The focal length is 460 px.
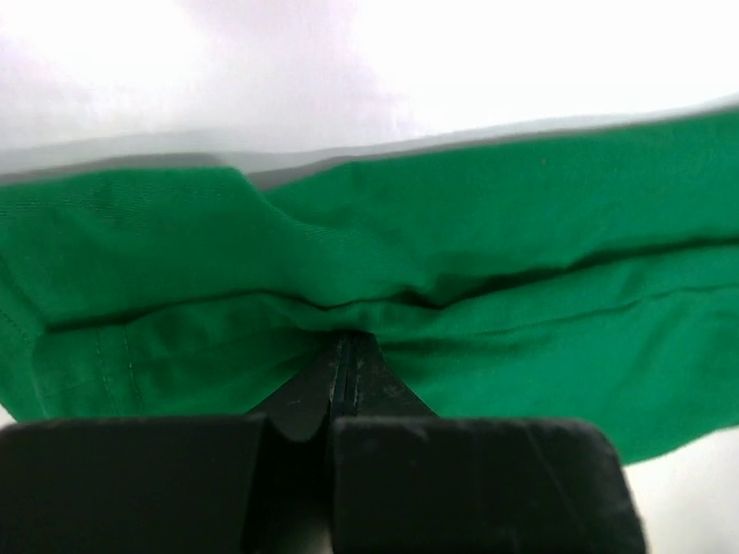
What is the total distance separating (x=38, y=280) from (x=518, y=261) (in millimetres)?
137

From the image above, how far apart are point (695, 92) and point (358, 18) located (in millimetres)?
100

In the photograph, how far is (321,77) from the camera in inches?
4.22

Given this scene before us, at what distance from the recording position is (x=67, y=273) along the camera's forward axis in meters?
0.117

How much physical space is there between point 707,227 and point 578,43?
82mm

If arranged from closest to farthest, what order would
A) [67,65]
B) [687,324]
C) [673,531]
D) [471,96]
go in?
[67,65]
[471,96]
[687,324]
[673,531]

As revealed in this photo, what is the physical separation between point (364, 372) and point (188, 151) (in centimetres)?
6.7

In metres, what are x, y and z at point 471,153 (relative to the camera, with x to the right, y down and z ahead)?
(0.028, -0.034, 0.124)

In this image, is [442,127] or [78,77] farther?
[442,127]

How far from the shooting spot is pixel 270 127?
0.110 meters

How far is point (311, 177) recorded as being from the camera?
4.68 inches

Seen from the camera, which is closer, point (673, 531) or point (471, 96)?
point (471, 96)

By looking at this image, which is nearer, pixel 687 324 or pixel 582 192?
pixel 582 192

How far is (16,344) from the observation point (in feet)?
0.413

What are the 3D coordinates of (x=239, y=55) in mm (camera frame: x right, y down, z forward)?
(-29, -49, 101)

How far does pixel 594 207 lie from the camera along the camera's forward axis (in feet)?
0.455

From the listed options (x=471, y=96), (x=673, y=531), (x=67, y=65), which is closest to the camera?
(x=67, y=65)

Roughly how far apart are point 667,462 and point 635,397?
0.104 m

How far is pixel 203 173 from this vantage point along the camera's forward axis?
0.109 m

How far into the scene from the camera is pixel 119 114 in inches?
4.02

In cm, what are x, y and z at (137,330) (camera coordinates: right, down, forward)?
(-6.6, 1.5, 13.0)

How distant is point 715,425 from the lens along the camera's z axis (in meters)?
0.194

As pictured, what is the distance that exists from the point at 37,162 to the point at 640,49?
15.2 centimetres
